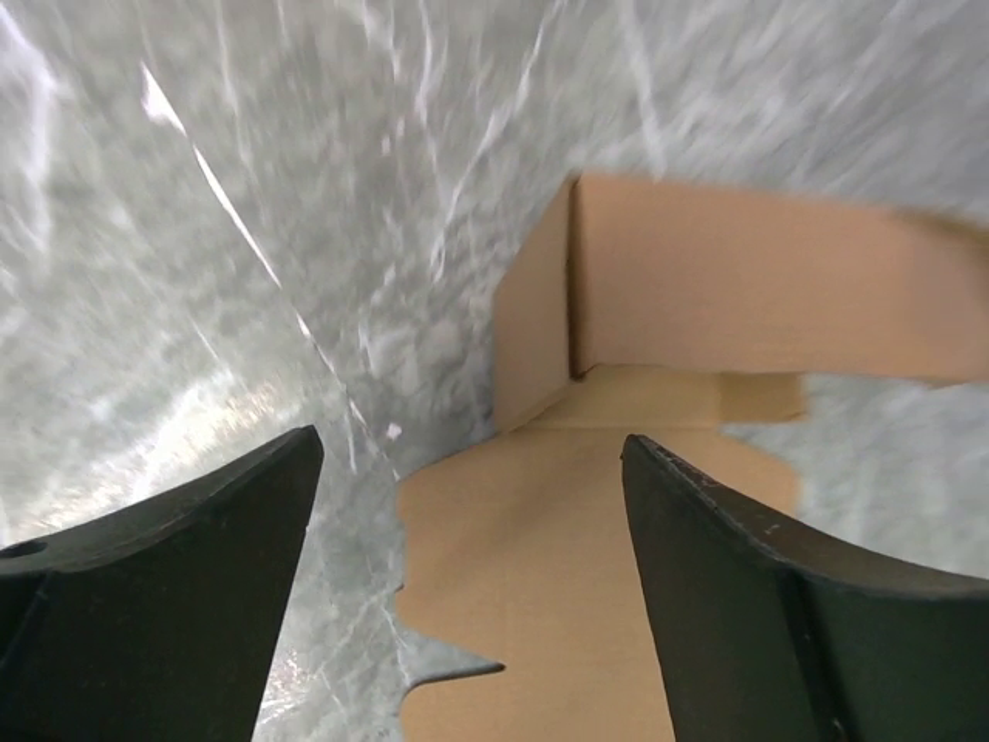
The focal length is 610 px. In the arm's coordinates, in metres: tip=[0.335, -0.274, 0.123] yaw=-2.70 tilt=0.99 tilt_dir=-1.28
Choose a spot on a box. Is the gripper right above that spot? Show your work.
Box: pixel (696, 309)
Where the gripper would land: (420, 440)
Gap right in the picture ≈ 0.062 m
Gap up in the picture ≈ 0.037 m
Picture right, in the arm's axes = (cos(yaw), sin(yaw)) = (cos(-2.70), sin(-2.70)) = (-0.904, -0.427)
Picture up, in the arm's axes = (-sin(yaw), cos(yaw)) = (0.427, -0.904)
Move = gap right × picture right + gap up × picture up = 0.062 × (-0.904, -0.427) + 0.037 × (0.427, -0.904) = (-0.040, -0.060) m
Target = tip + move = (0.335, -0.274) + (-0.040, -0.060) = (0.295, -0.334) m
Length of the move = √((-0.040)² + (-0.060)²) = 0.072 m
Lined up (within 0.02 m)? 0.072 ≥ 0.02, so no
